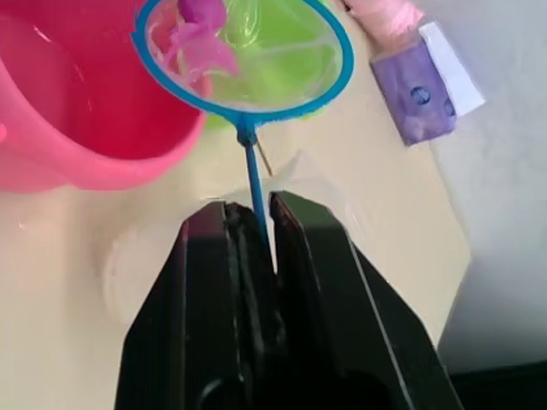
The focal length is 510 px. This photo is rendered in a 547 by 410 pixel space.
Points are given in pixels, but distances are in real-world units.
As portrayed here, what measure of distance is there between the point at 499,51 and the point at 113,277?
22.86 inches

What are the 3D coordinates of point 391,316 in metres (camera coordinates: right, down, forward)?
(0.014, 0.014, 0.065)

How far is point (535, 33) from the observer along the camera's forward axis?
2.051 ft

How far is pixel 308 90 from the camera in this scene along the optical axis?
0.171 meters

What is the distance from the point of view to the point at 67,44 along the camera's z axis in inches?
9.91

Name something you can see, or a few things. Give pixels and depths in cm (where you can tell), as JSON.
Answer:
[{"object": "net", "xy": [244, 60]}, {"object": "pink fish", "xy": [193, 33], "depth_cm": 17.4}]

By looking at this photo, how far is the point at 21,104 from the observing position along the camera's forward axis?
157 mm

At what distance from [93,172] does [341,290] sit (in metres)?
0.138

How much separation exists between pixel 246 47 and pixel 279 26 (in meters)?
0.016

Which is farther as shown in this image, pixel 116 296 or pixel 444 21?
pixel 444 21

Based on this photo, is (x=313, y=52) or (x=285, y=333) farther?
(x=313, y=52)

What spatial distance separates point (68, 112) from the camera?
258mm

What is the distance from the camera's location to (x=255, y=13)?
0.188m

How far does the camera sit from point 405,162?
2.294 feet

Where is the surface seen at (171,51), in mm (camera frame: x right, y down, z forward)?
(-35, -52, 168)

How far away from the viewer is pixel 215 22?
0.177m

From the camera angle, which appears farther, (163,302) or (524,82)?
(524,82)

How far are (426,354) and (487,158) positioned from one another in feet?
2.361
